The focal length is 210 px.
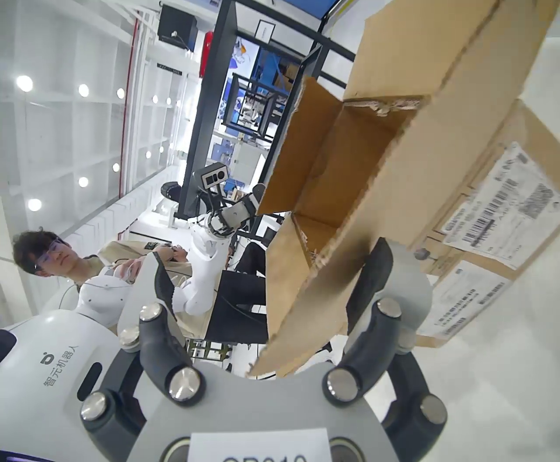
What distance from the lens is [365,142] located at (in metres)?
0.380

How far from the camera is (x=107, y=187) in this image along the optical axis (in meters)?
4.410

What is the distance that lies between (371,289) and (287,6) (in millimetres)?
4268

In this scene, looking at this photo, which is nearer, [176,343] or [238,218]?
[176,343]

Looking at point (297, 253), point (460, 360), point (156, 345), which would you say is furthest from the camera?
point (297, 253)

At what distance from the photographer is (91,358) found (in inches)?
14.93

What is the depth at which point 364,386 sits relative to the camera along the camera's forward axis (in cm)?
6.0

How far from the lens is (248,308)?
102.0cm

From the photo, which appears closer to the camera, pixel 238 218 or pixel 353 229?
pixel 353 229

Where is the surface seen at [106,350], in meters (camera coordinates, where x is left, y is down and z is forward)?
(0.335, 0.235, 0.412)

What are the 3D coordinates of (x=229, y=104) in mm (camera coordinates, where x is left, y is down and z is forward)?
(321, -905, 1468)

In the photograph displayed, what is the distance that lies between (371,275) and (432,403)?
0.044 m

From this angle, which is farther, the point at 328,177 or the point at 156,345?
the point at 328,177

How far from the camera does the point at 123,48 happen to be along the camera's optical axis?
353.2 cm

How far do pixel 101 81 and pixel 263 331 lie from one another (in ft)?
16.156

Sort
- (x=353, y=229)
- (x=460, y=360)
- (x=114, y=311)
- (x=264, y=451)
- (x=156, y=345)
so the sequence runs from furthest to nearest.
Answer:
(x=114, y=311) → (x=460, y=360) → (x=353, y=229) → (x=156, y=345) → (x=264, y=451)

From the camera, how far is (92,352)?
0.387 metres

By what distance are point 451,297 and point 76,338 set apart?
23.51 inches

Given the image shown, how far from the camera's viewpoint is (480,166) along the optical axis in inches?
5.25

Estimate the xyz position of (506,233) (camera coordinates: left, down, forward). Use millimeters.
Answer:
(-203, 0, 171)

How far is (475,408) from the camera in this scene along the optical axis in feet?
0.685

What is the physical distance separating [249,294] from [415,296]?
99.7cm

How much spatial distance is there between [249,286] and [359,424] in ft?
3.321
